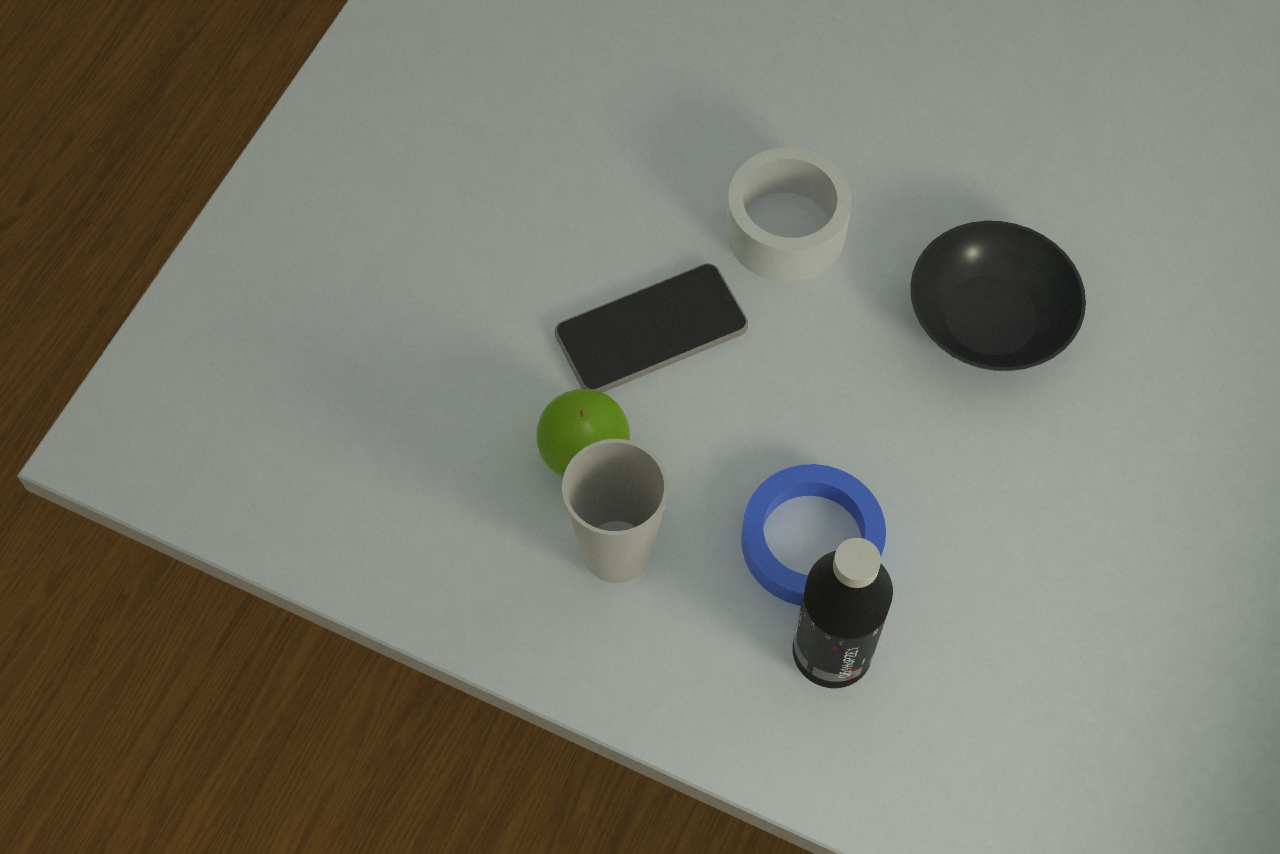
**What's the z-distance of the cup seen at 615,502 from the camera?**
Around 135 centimeters.

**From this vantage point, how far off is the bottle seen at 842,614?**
The bottle seen at 842,614 sits about 121 centimeters away.

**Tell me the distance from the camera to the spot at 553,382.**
Its depth is about 143 centimeters.

